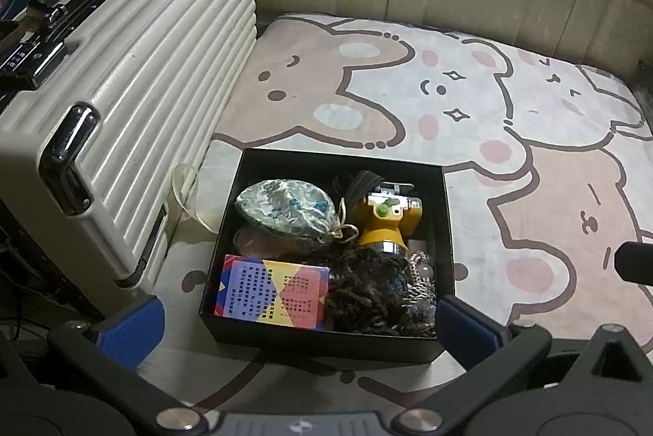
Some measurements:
If you counted objects on each side of the photo's vertical midline, which side's count, right or left, would include the black open box at pixel x=442, y=222?
right
If a pan meant to centre the white ribbed suitcase at pixel x=124, y=132 went the wrong way, which edge of the view would the white ribbed suitcase at pixel x=124, y=132 drift toward, right or left?
left
With the camera turning rightward, would whatever is at the centre of the current view leave the shot later or earlier than the black open box at pixel x=442, y=222?
earlier
